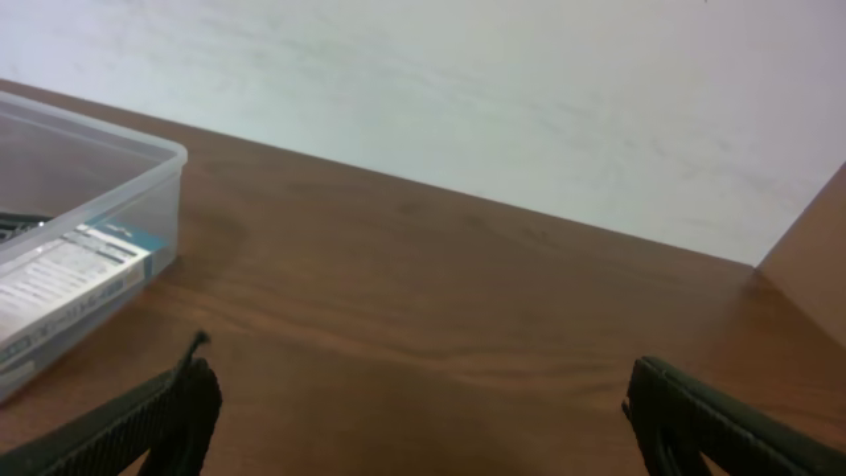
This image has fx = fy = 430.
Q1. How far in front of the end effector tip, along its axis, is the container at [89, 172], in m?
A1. Something like 0.251 meters.

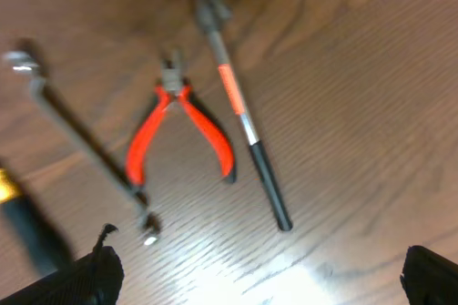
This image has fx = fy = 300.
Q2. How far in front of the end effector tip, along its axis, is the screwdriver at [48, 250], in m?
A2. Something like 0.098 meters.

